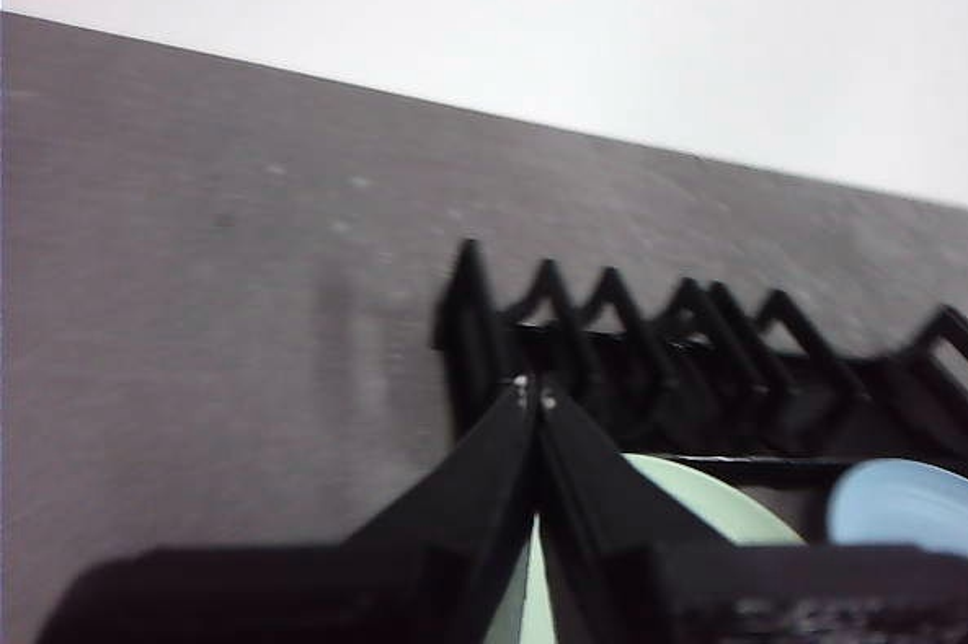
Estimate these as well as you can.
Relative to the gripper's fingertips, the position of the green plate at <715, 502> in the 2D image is lower.
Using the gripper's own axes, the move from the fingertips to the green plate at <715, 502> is 0.099 meters right, 0.204 meters down and 0.233 meters forward.
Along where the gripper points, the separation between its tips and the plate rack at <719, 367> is 0.332 meters.
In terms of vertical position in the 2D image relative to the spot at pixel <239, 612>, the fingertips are further up.
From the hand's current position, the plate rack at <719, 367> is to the right.
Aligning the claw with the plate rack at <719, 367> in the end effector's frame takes 0.122 meters right and 0.173 meters down.
